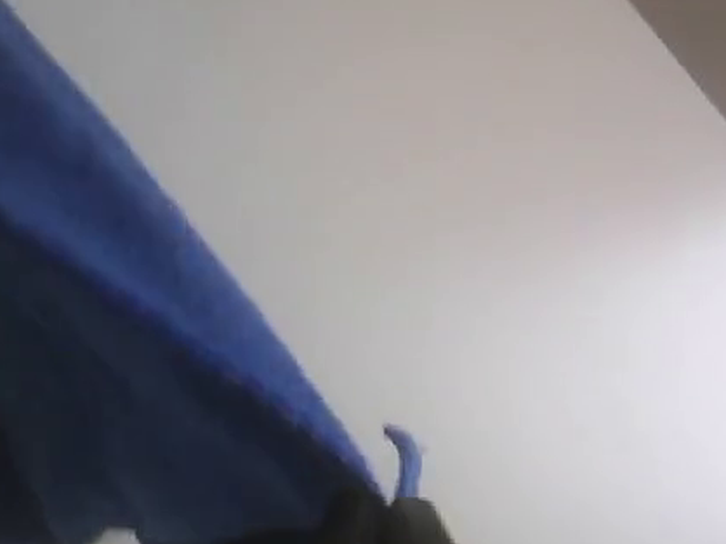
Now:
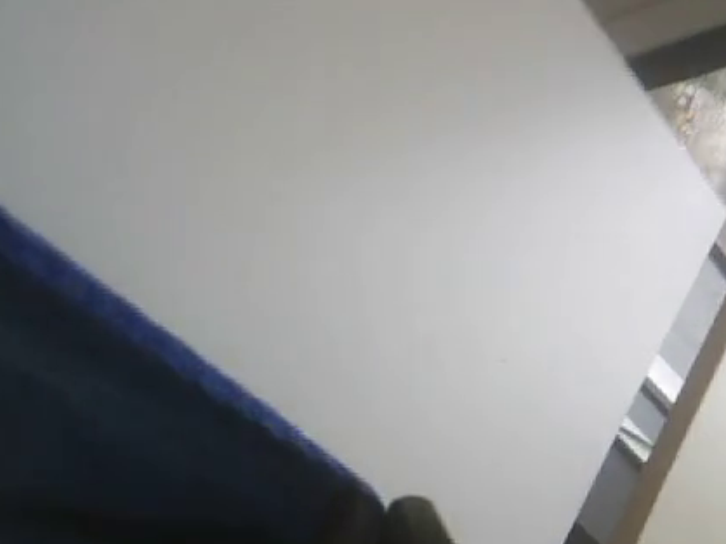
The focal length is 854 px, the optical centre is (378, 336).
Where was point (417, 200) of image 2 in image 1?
[551, 285]
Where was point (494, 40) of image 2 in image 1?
[623, 134]
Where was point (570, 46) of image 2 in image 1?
[698, 141]
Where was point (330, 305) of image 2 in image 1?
[467, 385]
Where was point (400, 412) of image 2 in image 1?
[535, 501]
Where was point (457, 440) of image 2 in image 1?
[594, 534]
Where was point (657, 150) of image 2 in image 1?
out of view
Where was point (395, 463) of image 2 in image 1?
out of view
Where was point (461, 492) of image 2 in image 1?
out of view
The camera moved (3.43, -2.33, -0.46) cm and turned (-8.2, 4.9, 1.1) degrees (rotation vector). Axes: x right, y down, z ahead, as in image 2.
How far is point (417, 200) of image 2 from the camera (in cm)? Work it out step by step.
Same point in image 1: (551, 285)
Lens distortion: small
Corrected for the turn = (551, 285) rotated by (8.2, -4.9, -1.1) degrees = (476, 159)
Shift in x = 476 - 417 = 59 px
Pixels from centre = 476 - 378 = 98 px
Depth = (focal length * move right - pixels from centre * move ahead) / shift = (854 * 3.43 - 98 * (-0.46)) / 59 = (2929.22 - (-45.08)) / 59 = 2974.3 / 59 = 50.4 cm
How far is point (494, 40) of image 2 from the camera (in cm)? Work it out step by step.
Same point in image 1: (623, 134)
Lens distortion: small
Corrected for the turn = (623, 134) rotated by (8.2, -4.9, -1.1) degrees = (550, 1)
Shift in x = 550 - 494 = 56 px
Pixels from centre = 550 - 378 = 172 px
Depth = (focal length * move right - pixels from centre * move ahead) / shift = (854 * 3.43 - 172 * (-0.46)) / 56 = (2929.22 - (-79.12)) / 56 = 3008.34 / 56 = 53.7 cm
